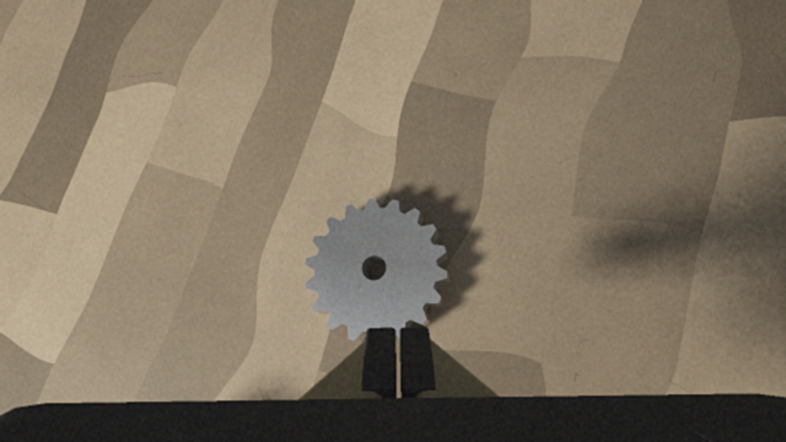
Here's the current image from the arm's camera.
in-plane offset from the tool axis to the gear:
left: 1.4 centimeters, up: 0.4 centimeters
in-plane offset from the tool axis to the point at <762, 9>:
right: 12.7 centimeters, up: 8.6 centimeters
in-plane offset from the tool axis to the point at <445, 210>:
right: 1.7 centimeters, up: 1.8 centimeters
in-plane offset from the tool axis to the point at <205, 171>:
left: 7.7 centimeters, up: 2.7 centimeters
fingertip advance needed to reach the gear:
4.9 centimeters
